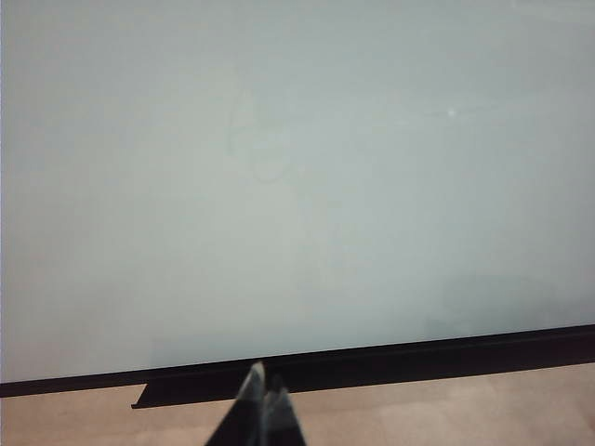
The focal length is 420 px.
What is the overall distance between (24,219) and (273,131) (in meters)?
0.223

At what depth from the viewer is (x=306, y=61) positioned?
31.5 centimetres

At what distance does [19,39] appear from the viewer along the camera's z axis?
30.7cm

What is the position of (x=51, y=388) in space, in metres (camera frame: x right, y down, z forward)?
(-0.238, 0.155, 0.397)

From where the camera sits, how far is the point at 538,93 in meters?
0.325

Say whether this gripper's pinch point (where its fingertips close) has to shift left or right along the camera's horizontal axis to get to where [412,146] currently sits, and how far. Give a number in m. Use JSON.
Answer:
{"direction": "right", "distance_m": 0.095}

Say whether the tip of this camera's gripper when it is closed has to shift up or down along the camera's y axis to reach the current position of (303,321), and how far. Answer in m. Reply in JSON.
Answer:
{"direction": "down", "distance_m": 0.053}

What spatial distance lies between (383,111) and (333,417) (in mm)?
246

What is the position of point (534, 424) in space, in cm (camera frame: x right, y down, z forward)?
(17.1, 15.0, 31.6)

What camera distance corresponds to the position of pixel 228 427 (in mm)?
73

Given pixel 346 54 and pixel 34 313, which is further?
pixel 34 313

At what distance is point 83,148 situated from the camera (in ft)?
1.101

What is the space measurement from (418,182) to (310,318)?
0.159m

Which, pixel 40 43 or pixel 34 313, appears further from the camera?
pixel 34 313

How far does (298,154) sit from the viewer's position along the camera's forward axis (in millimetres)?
339

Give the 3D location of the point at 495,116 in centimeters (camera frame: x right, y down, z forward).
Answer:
(14.9, -8.4, 33.1)

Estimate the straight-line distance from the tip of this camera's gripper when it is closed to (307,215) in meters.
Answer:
0.267

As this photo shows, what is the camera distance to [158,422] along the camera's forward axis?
0.355 meters

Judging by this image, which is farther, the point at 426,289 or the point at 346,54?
the point at 426,289

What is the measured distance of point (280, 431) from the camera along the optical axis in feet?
0.243

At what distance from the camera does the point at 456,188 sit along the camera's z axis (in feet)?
1.152

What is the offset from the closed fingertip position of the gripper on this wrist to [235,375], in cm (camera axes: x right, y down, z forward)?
(-5.5, 10.1, 29.3)

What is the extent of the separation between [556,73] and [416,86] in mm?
106

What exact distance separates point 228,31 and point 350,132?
116 millimetres

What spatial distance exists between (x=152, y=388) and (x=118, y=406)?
0.030 metres
